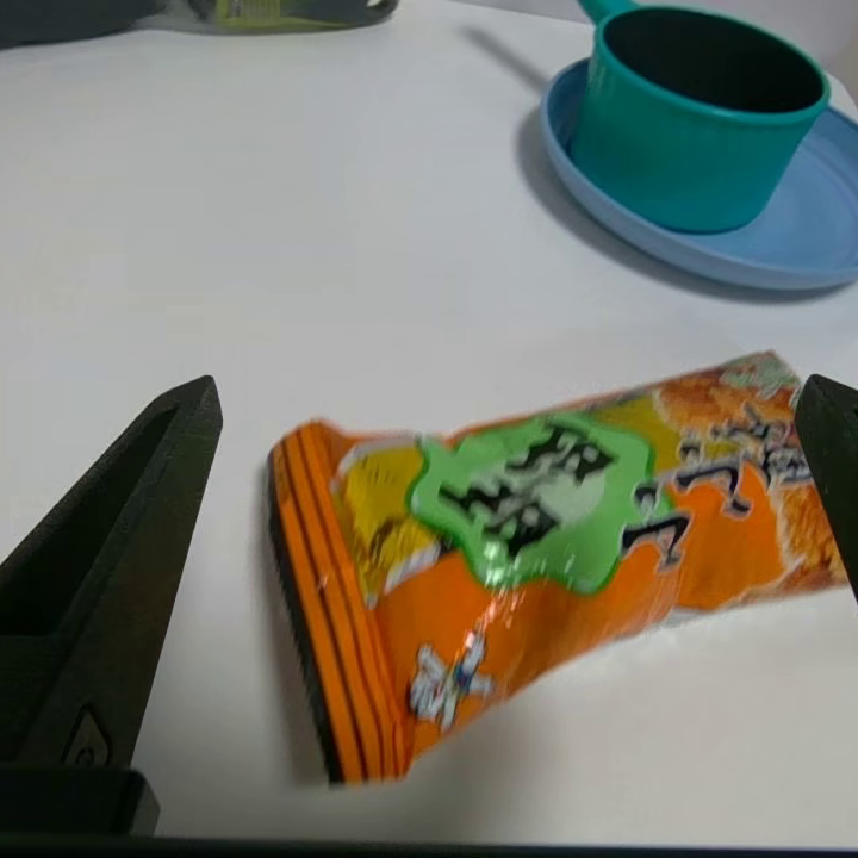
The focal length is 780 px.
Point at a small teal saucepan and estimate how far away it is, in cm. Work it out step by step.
Pixel: (747, 85)
Edge pixels: (581, 105), (803, 136)
Size in the image = √((803 − 581)² + (136 − 105)²) = 224 px
Real size ≈ 10.0 cm
Distance = focal length × real size ÷ size in the image = 780 × 10.0 ÷ 224 = 34.8 cm
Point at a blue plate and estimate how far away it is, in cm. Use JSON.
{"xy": [838, 224], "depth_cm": 40.0}
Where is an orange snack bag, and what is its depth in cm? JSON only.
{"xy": [493, 546], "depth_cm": 19.1}
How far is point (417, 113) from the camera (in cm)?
42.1
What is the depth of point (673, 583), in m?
0.209
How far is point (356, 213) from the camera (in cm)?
35.7
